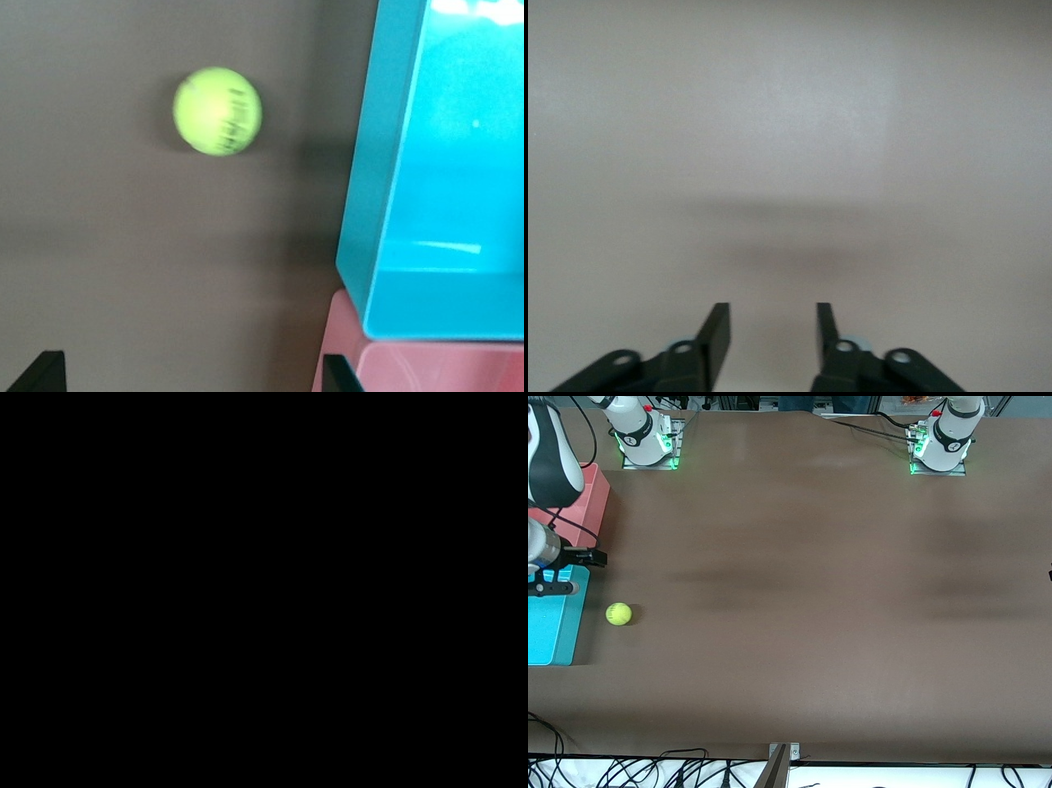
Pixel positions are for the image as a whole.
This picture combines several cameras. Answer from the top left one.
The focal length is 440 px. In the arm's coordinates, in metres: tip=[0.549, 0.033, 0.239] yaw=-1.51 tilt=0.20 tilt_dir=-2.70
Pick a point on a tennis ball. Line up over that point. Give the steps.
Tennis ball: at (216, 111)
Going straight down, the gripper lands at: (190, 189)
Gap right in the image: about 0.021 m
Gap up in the image: about 0.076 m
Image right, in the arm's axes = (cos(yaw), sin(yaw)) = (cos(-1.51), sin(-1.51)) = (0.061, -0.998)
Image up, in the arm's axes = (-sin(yaw), cos(yaw)) = (0.998, 0.061)
Move = gap right * image right + gap up * image up = 0.021 * (0.061, -0.998) + 0.076 * (0.998, 0.061) = (0.077, -0.016) m
Goal = tip + move = (0.549, 0.033) + (0.077, -0.016) = (0.626, 0.017) m
Length of the move = sqrt(0.077^2 + (-0.016)^2) = 0.079 m
Lined up already (within 0.02 m)? 0.079 >= 0.02, so no
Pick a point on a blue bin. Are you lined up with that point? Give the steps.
Blue bin: at (371, 157)
Going straight down, the gripper lands at: (190, 189)
Gap right in the image: about 0.144 m
Gap up in the image: about 0.036 m
Image right, in the arm's axes = (cos(yaw), sin(yaw)) = (cos(-1.51), sin(-1.51)) = (0.061, -0.998)
Image up, in the arm's axes = (-sin(yaw), cos(yaw)) = (0.998, 0.061)
Move = gap right * image right + gap up * image up = 0.144 * (0.061, -0.998) + 0.036 * (0.998, 0.061) = (0.045, -0.142) m
Goal = tip + move = (0.549, 0.033) + (0.045, -0.142) = (0.594, -0.109) m
Length of the move = sqrt(0.045^2 + (-0.142)^2) = 0.149 m
Lined up (within 0.02 m)? 0.149 >= 0.02, so no
